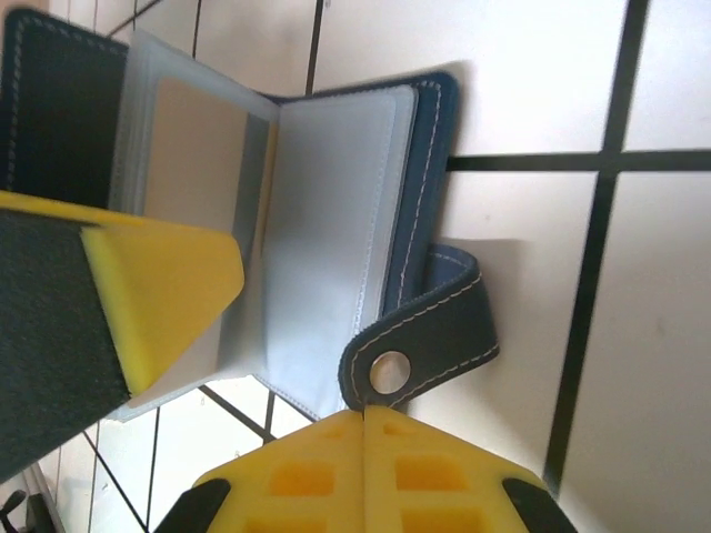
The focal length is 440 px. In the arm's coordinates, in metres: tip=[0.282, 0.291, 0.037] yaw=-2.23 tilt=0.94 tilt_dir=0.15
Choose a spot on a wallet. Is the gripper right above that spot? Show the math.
Wallet: at (324, 182)
Spot straight below the gripper: (436, 414)
Error right in the picture ~ -0.031 m
Error up in the picture ~ 0.067 m
Picture right, in the arm's axes = (cos(yaw), sin(yaw)) = (cos(-2.23), sin(-2.23)) = (-0.612, -0.790)
Picture up, in the arm's axes = (-sin(yaw), cos(yaw)) = (0.790, -0.612)
Move = error right * picture right + error up * picture up = -0.031 * (-0.612, -0.790) + 0.067 * (0.790, -0.612) = (0.072, -0.017) m
Target = tip + move = (0.282, 0.291) + (0.072, -0.017) = (0.354, 0.274) m
Distance to move = sqrt(0.072**2 + (-0.017)**2) = 0.074 m
Lined up (within 0.02 m)? 0.074 >= 0.02, so no
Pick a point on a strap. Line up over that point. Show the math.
Strap: at (442, 330)
Spot straight below the gripper: (436, 414)
Error right in the picture ~ 0.012 m
Error up in the picture ~ 0.021 m
Picture right, in the arm's axes = (cos(yaw), sin(yaw)) = (cos(-2.23), sin(-2.23)) = (-0.612, -0.790)
Picture up, in the arm's axes = (-sin(yaw), cos(yaw)) = (0.790, -0.612)
Move = error right * picture right + error up * picture up = 0.012 * (-0.612, -0.790) + 0.021 * (0.790, -0.612) = (0.009, -0.022) m
Target = tip + move = (0.282, 0.291) + (0.009, -0.022) = (0.291, 0.269) m
Distance to move = sqrt(0.009**2 + (-0.022)**2) = 0.024 m
Lined up before the move (within 0.02 m)? 0.024 >= 0.02, so no
